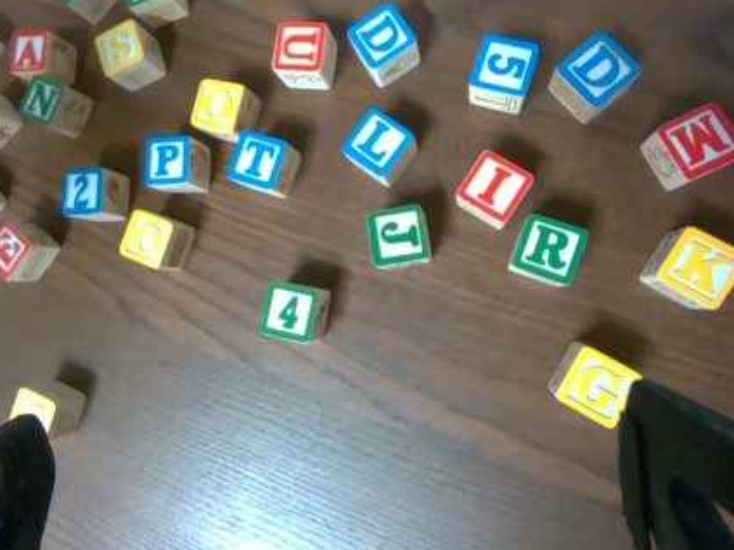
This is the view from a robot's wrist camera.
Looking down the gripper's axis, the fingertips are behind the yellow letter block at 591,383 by 14.7 cm.
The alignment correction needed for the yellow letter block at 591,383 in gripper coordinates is 13.2 cm right and 10.5 cm down.
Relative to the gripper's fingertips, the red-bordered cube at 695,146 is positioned 18.1 cm right, 0.1 cm up and 19.3 cm forward.
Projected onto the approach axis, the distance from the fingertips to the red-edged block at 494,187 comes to 20.6 cm.
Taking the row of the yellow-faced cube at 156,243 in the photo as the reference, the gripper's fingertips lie below it.
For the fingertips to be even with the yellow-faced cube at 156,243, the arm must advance 23.7 cm.
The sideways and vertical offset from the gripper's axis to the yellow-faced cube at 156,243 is 10.0 cm left and 7.2 cm down.
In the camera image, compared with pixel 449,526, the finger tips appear higher.
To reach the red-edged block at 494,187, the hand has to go right.
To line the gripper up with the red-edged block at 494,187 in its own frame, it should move 9.0 cm right and 2.6 cm down.
